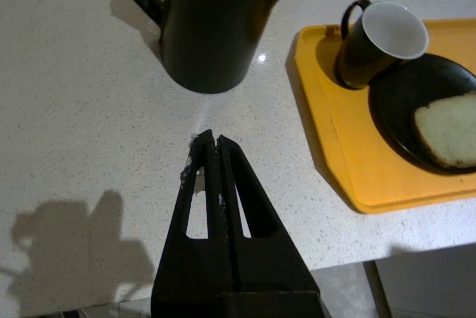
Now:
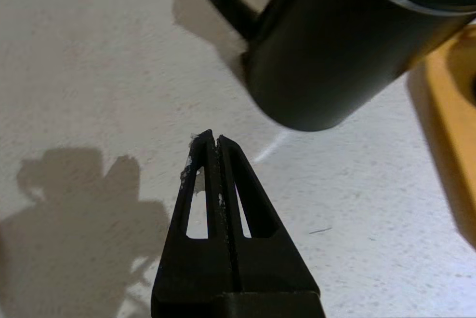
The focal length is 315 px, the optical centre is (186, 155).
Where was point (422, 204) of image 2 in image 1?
[290, 148]
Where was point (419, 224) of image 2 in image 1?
[286, 162]
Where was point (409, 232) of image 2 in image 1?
[278, 167]
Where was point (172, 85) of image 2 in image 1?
[105, 57]
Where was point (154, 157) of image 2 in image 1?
[86, 106]
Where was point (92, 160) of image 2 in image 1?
[38, 106]
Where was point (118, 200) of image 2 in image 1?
[56, 135]
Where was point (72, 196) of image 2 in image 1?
[21, 131]
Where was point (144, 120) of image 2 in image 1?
[81, 80]
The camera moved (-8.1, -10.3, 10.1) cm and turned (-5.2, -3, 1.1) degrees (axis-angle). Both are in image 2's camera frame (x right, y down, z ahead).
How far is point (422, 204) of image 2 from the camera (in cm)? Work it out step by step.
Same point in image 1: (290, 148)
Lens distortion: small
With the camera's turn undone = (290, 148) rotated by (5.2, 3, -1.1) degrees = (309, 117)
Disparity in x = 309 - 422 = -113 px
Pixels from centre = 309 - 186 = 123 px
Depth = (focal length * move right - pixels from centre * move ahead) / disparity = (315 * (-8.1) - 123 * 10.1) / (-113) = (-2551.5 - 1242.3) / (-113) = -3793.8 / (-113) = 33.6 cm
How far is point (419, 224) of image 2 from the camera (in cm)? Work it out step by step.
Same point in image 1: (286, 162)
Lens distortion: small
With the camera's turn undone = (286, 162) rotated by (5.2, 3, -1.1) degrees = (305, 131)
Disparity in x = 305 - 419 = -114 px
Pixels from centre = 305 - 186 = 119 px
Depth = (focal length * move right - pixels from centre * move ahead) / disparity = (315 * (-8.1) - 119 * 10.1) / (-114) = (-2551.5 - 1201.9) / (-114) = -3753.4 / (-114) = 32.9 cm
